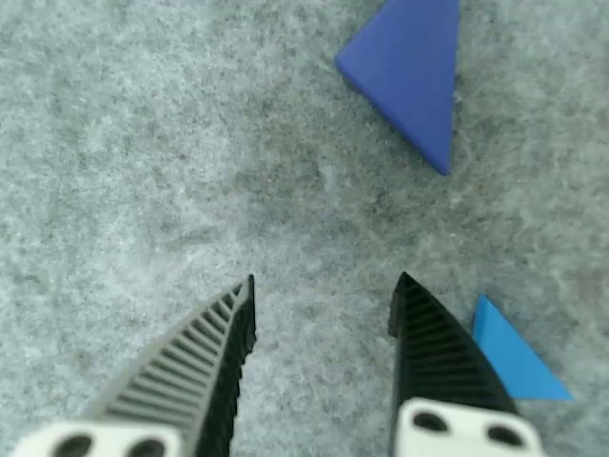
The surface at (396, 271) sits 14.5 centimetres from the camera.
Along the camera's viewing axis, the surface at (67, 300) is 14.6 centimetres out.
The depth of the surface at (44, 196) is 13.8 centimetres.
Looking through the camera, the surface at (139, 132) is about 13.4 centimetres away.
